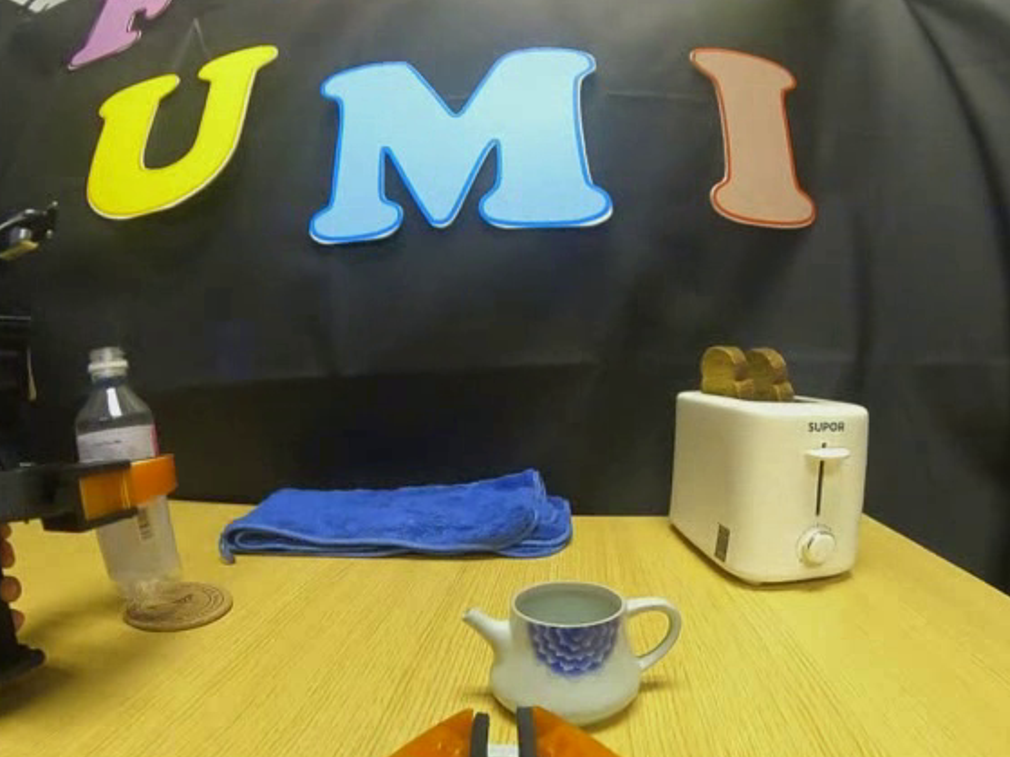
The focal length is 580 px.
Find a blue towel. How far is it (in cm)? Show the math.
Position in the image: (488, 517)
Edge pixels: (238, 518), (569, 512)
Size in the image = √((569 - 238)² + (518 - 512)²) = 331 px
Actual size ≈ 34.9 cm
Distance from the camera = focal length · actual size / size in the image = 580 · 34.9 / 331 = 61.2 cm
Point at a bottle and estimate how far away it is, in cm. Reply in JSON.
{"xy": [111, 421], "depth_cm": 32.6}
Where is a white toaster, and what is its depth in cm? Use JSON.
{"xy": [770, 454], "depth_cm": 41.4}
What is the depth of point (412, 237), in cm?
61.5
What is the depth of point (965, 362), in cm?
53.7
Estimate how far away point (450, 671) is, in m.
0.334
